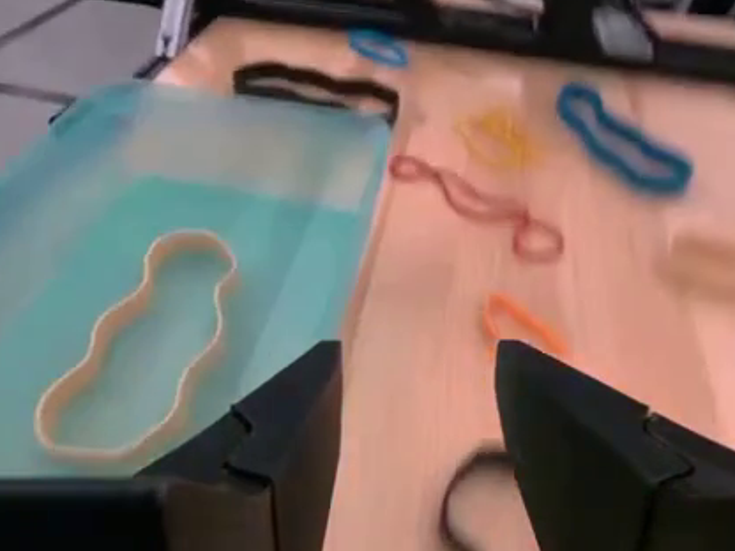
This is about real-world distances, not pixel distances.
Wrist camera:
- d(the spot at (712, 343), the spot at (55, 69)): 95.5 in
- camera-nearest of the spot at (596, 85) and the spot at (734, 438): the spot at (734, 438)
- the spot at (55, 69) depth: 84.2 in
- the spot at (615, 276) z-depth: 13.9 in
- front-most of the spot at (689, 98), the spot at (712, 343): the spot at (712, 343)
